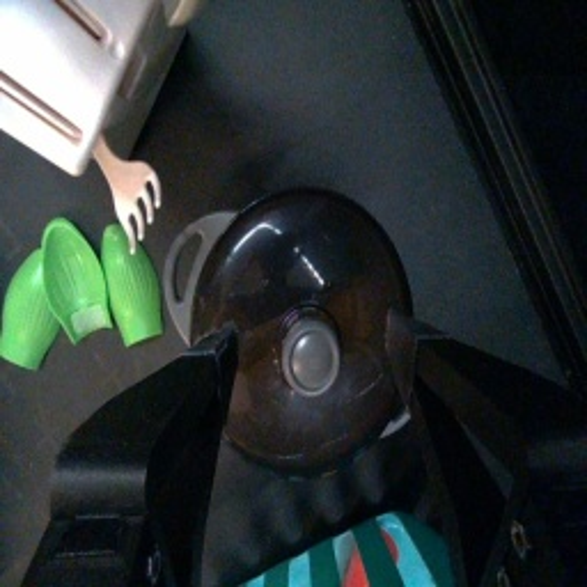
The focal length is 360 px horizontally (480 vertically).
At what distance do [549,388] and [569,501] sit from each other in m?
0.021

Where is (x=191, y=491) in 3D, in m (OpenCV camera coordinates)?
(-0.031, 0.044, 0.106)

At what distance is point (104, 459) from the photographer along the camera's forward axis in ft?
0.232

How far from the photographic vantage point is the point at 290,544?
0.326m

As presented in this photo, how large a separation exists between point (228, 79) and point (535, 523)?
0.905 ft

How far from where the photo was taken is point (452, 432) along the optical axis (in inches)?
4.51

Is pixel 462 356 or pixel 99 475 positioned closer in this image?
pixel 99 475

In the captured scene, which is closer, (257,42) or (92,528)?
(92,528)

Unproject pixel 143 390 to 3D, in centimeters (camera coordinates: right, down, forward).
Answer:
(-4.0, 1.9, 9.3)

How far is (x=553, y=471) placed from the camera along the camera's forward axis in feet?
0.232

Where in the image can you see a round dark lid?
(299, 324)

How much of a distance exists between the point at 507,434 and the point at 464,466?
0.121ft

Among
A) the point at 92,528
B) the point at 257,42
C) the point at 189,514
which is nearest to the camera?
the point at 92,528

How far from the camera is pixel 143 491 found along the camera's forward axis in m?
0.069

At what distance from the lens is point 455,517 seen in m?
0.100

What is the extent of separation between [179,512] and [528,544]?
0.086 metres

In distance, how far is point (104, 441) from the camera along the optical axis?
7.4 centimetres

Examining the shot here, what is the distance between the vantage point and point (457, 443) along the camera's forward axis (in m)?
0.113
